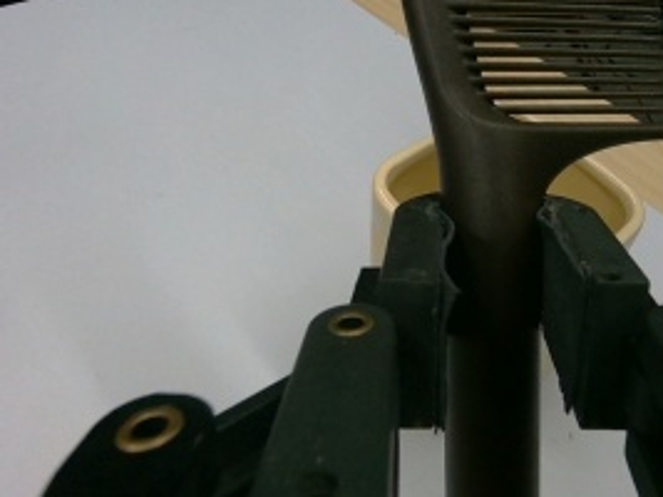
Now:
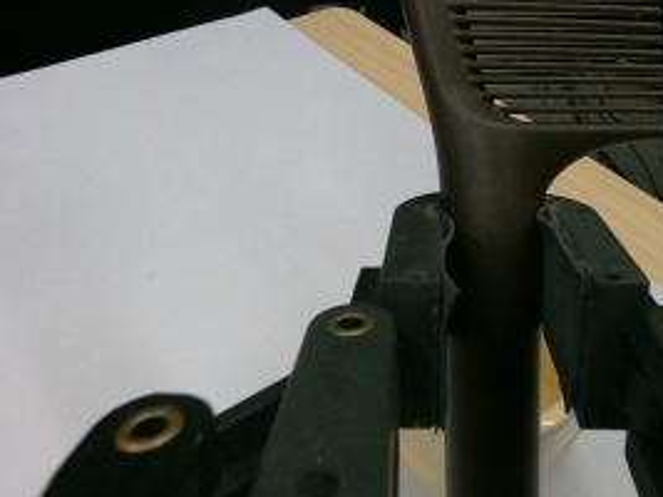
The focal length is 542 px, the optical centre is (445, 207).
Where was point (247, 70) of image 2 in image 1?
[248, 3]
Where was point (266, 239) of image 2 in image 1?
[273, 166]
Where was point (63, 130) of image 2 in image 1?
[65, 60]
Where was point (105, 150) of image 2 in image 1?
[109, 79]
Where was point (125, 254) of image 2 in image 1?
[133, 179]
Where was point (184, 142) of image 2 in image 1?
[188, 73]
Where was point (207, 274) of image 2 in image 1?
[215, 198]
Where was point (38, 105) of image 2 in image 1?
[38, 35]
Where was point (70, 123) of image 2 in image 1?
[72, 53]
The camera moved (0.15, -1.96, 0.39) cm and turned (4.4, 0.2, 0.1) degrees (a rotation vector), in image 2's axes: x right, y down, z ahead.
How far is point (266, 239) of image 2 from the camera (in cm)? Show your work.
In image 1: (273, 166)
Lens distortion: small
With the camera's turn undone = (273, 166) rotated by (-4.4, -0.2, -0.1) degrees = (271, 208)
Parallax in y = 208 - 239 = -31 px
Pixels from centre = 208 - 207 = 1 px
Depth = (focal length * move down - pixels from centre * move ahead) / parallax = (542 * (-1.96) - 1 * 0.39) / (-31) = (-1062.32 - 0.39) / (-31) = -1062.71 / (-31) = 34.3 cm
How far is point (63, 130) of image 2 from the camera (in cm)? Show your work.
In image 1: (65, 60)
Lens distortion: small
With the camera's turn undone = (65, 60) rotated by (-4.4, -0.2, -0.1) degrees = (69, 104)
Parallax in y = 104 - 130 = -26 px
Pixels from centre = 104 - 207 = -103 px
Depth = (focal length * move down - pixels from centre * move ahead) / parallax = (542 * (-1.96) - (-103) * 0.39) / (-26) = (-1062.32 - (-40.17)) / (-26) = -1022.15 / (-26) = 39.3 cm
